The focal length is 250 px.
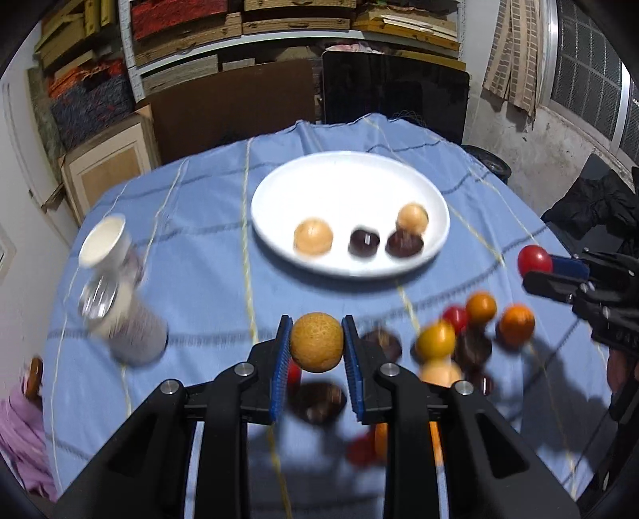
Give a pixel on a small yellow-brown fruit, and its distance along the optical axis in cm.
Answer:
[317,342], 10.2 cm

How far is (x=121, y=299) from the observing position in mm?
157

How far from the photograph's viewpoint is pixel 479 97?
1.07m

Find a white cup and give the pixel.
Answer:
(104,241)

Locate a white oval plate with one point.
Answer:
[343, 175]

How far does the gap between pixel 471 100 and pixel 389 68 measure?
2.402 feet

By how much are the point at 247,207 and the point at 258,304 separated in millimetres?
171

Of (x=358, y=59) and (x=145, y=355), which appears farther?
(x=358, y=59)

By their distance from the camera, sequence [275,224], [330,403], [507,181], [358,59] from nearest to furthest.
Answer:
[330,403] → [275,224] → [358,59] → [507,181]

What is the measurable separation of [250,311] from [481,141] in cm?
181.1

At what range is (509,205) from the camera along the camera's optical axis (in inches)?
13.36

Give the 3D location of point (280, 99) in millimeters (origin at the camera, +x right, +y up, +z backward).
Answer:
(-175, 817, -1022)

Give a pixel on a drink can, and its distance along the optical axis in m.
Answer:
[123, 323], 0.154 m

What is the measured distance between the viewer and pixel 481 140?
1255mm

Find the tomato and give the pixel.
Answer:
[534,260]

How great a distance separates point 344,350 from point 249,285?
0.18 metres

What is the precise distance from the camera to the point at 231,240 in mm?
307

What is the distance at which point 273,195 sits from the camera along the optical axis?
1.087 ft

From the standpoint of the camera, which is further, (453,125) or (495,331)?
(453,125)

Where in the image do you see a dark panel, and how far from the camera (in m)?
(395, 92), 1.036 m

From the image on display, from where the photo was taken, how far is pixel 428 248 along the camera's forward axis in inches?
10.15

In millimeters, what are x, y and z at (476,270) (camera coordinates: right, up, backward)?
(207, -9, -267)

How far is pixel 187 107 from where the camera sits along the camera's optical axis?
2.932 ft
